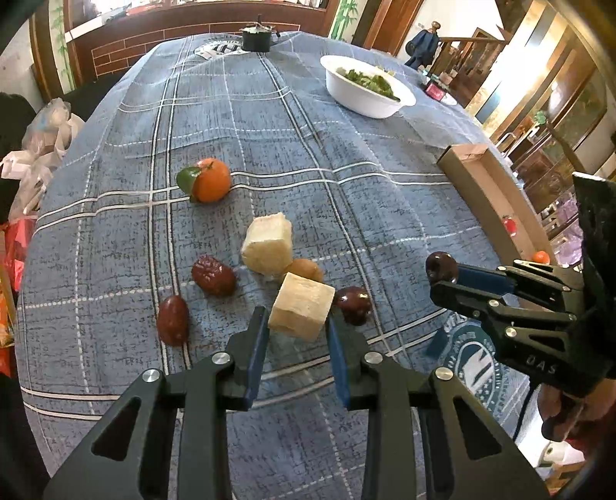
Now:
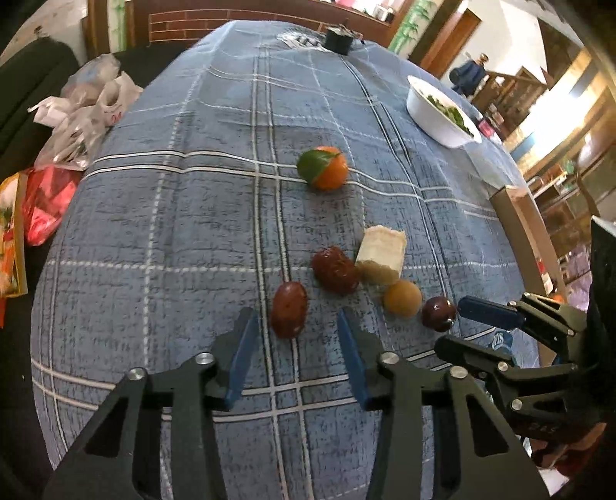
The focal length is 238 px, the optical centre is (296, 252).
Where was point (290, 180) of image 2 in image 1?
[180, 201]
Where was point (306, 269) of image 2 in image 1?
[194, 283]
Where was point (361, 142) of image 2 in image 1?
[262, 139]
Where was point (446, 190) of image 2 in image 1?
[365, 165]
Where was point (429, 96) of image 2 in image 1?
[351, 71]
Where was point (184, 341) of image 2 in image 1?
[106, 356]
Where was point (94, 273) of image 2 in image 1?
[46, 311]
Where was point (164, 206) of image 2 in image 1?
[83, 248]
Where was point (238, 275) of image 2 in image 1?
[137, 296]
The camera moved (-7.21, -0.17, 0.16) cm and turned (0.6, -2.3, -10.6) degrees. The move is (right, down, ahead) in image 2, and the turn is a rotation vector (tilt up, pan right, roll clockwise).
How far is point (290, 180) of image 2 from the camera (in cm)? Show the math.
Same point in image 1: (180, 201)
Lens distortion: too large to triangulate
Depth by eye ≈ 17.3 cm
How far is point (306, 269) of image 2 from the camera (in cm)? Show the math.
Same point in image 1: (194, 283)
Lens distortion: too large to triangulate
Depth by eye ≈ 14.9 cm
